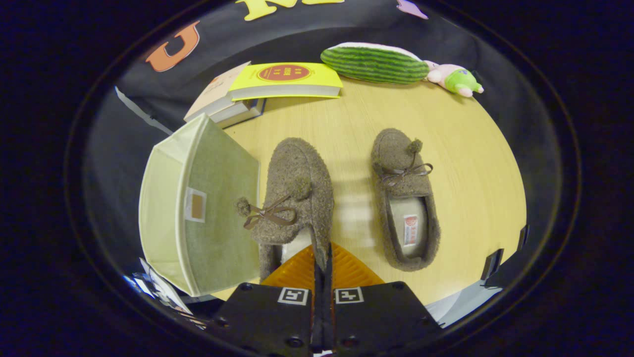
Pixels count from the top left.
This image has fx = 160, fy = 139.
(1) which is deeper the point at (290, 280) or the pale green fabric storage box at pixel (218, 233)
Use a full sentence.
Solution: Of the point at (290, 280) and the pale green fabric storage box at pixel (218, 233), the one sitting further away is the pale green fabric storage box at pixel (218, 233).
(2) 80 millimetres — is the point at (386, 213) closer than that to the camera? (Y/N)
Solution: N
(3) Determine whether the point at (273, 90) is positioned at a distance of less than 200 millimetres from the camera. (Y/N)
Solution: N
